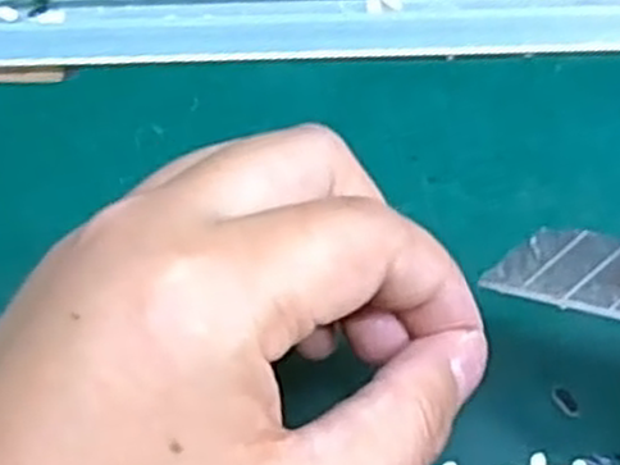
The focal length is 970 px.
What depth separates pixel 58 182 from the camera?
27.2cm

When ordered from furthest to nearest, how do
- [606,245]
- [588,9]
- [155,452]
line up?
[588,9] > [606,245] > [155,452]

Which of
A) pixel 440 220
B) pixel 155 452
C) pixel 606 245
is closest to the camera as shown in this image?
pixel 155 452

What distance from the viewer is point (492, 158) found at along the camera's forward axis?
273mm

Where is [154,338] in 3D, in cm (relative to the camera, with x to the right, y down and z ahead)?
(-2.4, 1.6, 14.8)

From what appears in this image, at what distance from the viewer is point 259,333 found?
154mm

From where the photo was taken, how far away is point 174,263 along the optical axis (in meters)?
0.151

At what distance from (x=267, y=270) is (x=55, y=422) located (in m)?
0.041

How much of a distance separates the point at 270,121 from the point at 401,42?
0.046 m

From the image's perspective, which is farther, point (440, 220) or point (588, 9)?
point (588, 9)

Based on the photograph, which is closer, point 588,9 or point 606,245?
point 606,245

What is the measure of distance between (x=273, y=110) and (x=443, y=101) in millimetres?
49

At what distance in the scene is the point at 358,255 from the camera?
0.169 metres

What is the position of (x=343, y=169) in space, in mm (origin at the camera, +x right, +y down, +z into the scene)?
(7, -12, 194)

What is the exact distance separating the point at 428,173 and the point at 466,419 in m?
0.070

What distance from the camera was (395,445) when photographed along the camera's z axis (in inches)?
6.92

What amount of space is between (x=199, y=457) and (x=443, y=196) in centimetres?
13.6

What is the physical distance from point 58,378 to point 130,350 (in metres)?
0.013

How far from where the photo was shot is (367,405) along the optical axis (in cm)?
17.9

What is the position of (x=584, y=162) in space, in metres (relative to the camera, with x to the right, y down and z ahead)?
(0.076, -0.019, 0.272)

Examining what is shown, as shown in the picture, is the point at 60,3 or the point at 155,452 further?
the point at 60,3

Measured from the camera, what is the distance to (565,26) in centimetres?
28.9

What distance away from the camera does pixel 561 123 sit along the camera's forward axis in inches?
10.87
